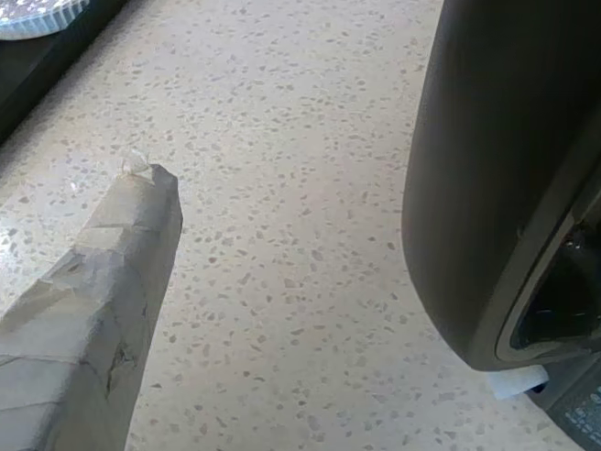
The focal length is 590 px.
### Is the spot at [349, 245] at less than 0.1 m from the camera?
nope

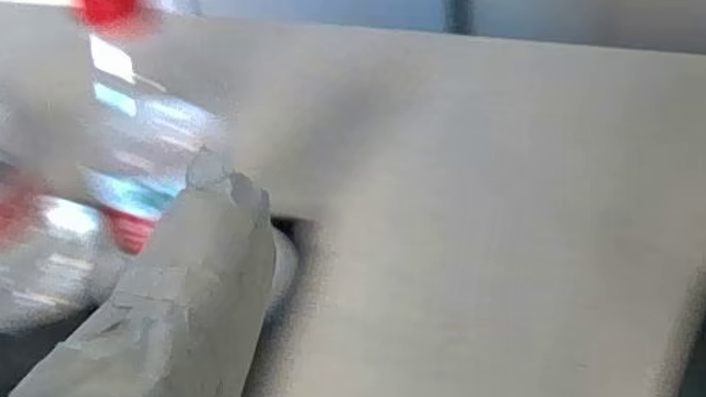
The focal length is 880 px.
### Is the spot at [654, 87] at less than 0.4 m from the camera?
nope

